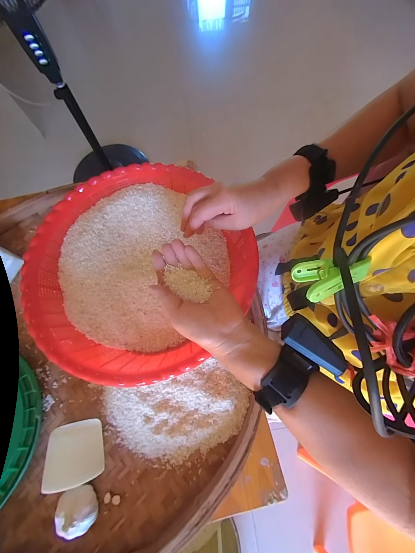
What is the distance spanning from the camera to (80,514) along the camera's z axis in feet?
1.062

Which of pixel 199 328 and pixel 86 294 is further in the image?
pixel 86 294

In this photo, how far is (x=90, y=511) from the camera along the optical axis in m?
0.332

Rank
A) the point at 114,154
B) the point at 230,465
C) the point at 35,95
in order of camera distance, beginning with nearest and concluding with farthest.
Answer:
1. the point at 230,465
2. the point at 35,95
3. the point at 114,154

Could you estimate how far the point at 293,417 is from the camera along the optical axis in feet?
0.742

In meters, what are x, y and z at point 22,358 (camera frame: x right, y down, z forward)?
(-0.340, 0.152, 0.414)

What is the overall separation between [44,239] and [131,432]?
1.174ft

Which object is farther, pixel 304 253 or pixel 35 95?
pixel 35 95

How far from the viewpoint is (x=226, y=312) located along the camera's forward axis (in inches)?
10.40

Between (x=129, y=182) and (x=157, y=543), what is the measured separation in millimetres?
575

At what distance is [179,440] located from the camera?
0.368m

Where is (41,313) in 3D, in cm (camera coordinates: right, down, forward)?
(-25.6, 5.7, 34.6)

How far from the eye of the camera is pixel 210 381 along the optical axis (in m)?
0.386

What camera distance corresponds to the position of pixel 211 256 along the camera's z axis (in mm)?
413

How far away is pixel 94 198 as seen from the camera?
41.6 cm

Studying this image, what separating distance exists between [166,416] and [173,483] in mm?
102

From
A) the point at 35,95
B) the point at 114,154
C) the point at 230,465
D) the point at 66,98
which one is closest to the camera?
the point at 230,465

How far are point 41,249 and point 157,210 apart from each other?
8.04 inches

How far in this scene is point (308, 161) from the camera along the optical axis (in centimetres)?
30.7

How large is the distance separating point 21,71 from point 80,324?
3.850 feet

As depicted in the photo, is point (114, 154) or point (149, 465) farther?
point (114, 154)

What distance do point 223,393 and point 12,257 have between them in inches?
18.82

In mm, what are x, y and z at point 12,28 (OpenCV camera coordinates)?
(-526, -667, 605)
